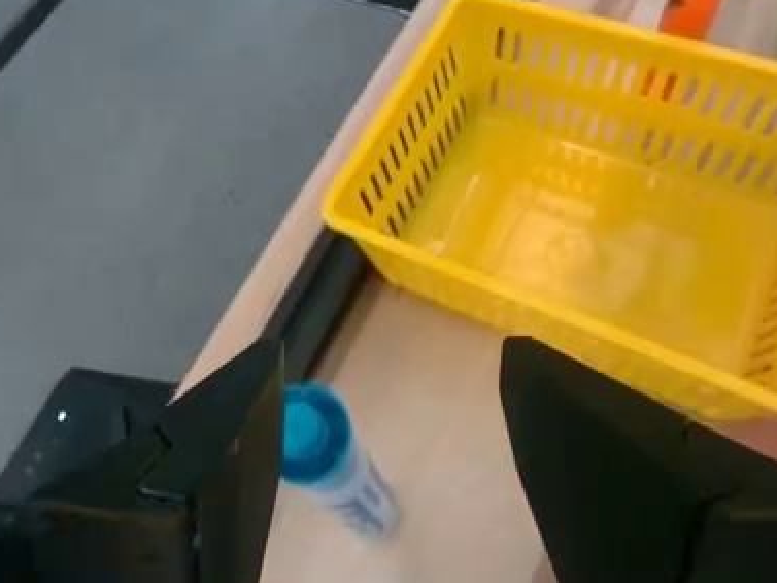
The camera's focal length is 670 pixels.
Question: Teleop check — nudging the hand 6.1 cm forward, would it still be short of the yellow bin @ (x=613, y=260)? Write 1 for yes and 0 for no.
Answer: 1

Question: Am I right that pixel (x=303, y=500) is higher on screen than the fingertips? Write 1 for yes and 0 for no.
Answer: 0

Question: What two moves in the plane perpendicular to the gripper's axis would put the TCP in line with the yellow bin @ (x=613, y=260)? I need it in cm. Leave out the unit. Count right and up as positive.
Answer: 9.1, -3.0

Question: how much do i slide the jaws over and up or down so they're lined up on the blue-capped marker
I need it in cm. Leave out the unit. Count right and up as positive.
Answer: -1.1, -2.2

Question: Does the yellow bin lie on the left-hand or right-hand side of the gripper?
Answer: right

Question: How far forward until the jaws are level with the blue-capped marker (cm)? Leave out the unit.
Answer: 0.6

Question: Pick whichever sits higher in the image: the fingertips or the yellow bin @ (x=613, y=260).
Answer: the yellow bin @ (x=613, y=260)

